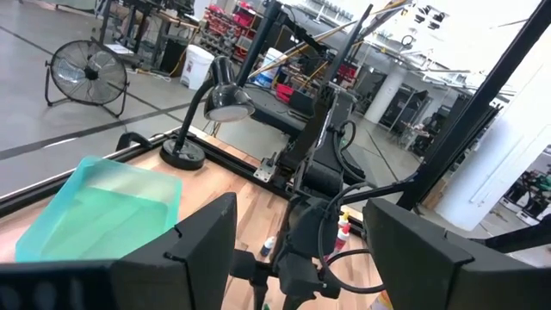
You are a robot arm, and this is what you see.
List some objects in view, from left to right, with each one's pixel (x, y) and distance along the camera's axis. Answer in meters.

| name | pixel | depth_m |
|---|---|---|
| black floor fan | [89, 73] | 2.330 |
| teal plastic bin | [107, 209] | 0.528 |
| white bucket | [197, 63] | 3.744 |
| black desk lamp | [227, 102] | 0.677 |
| red storage bin | [242, 19] | 3.896 |
| white bucket | [265, 79] | 1.491 |
| red storage bin | [283, 92] | 1.487 |

